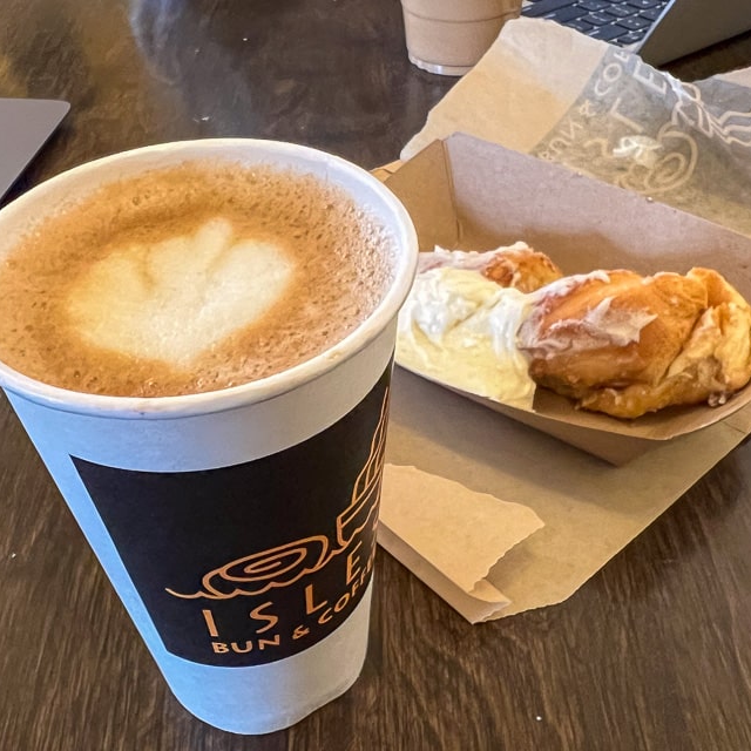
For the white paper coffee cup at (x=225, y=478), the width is 2.9 in.
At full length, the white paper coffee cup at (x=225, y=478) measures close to 4.6 in.
